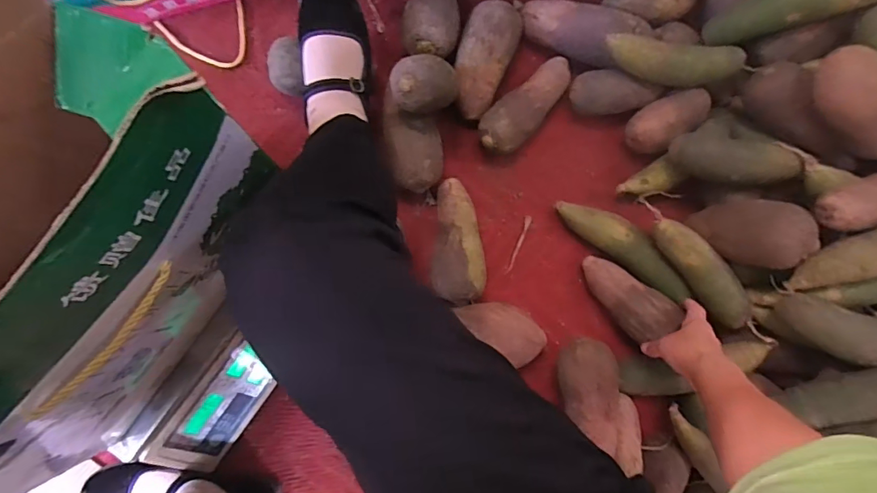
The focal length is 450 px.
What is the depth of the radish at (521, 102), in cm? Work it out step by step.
Edge pixels: (483, 146), (569, 65)
True span ≈ 17.5 cm
Span in pixels = √((569 − 483)² + (146 − 65)²) = 118 px
Distance = focal length × true span ÷ span in pixels = 450 × 17.5 ÷ 118 = 66.7 cm
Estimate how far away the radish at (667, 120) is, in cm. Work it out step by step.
Edge pixels: (629, 148), (707, 90)
True span ≈ 14.4 cm
Span in pixels = √((707 − 629)² + (148 − 90)²) = 97 px
Distance = focal length × true span ÷ span in pixels = 450 × 14.4 ÷ 97 = 66.8 cm
